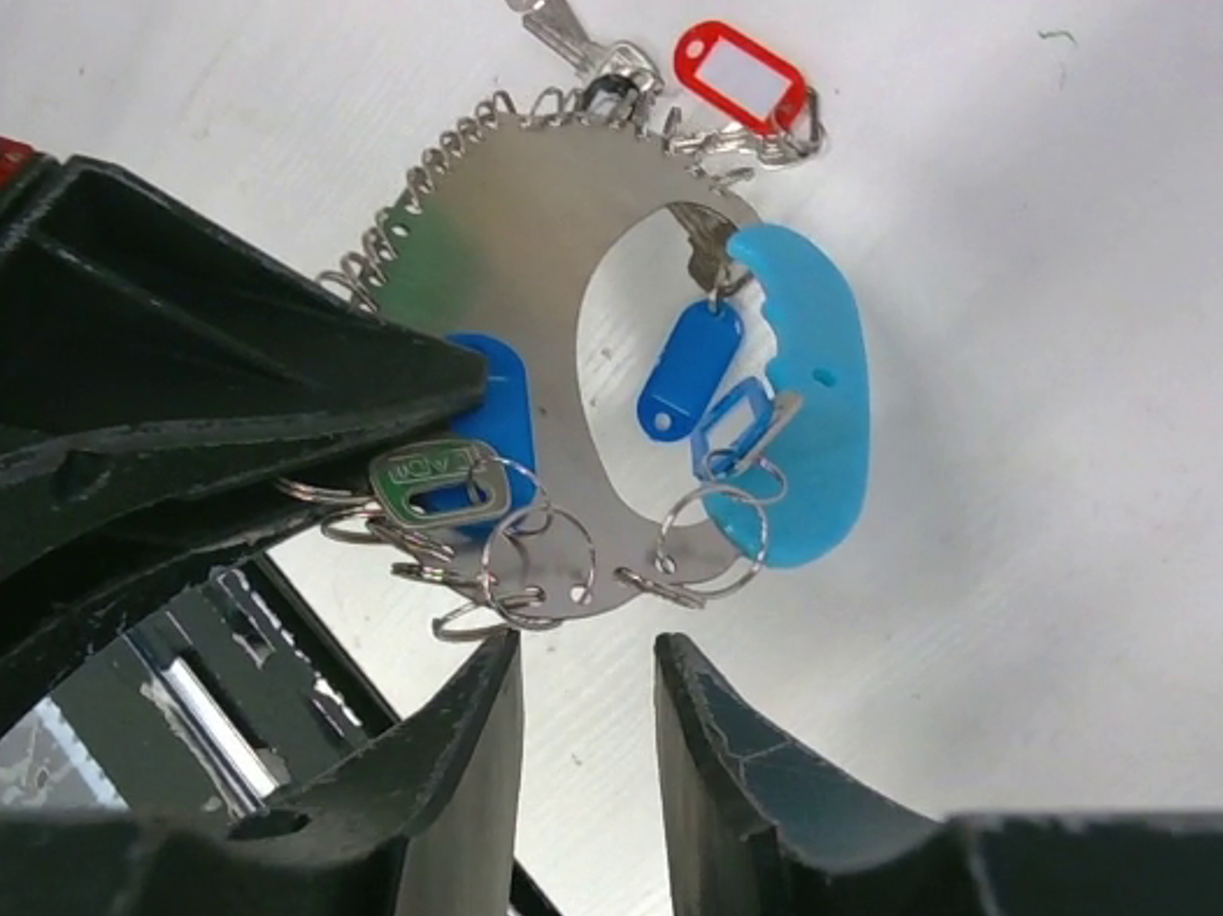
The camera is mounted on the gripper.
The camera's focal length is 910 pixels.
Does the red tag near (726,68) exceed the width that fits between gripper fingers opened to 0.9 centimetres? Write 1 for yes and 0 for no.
1

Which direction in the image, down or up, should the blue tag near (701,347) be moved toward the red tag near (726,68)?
up

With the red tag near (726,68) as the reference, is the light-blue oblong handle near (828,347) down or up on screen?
down

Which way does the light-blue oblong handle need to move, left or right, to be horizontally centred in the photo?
left

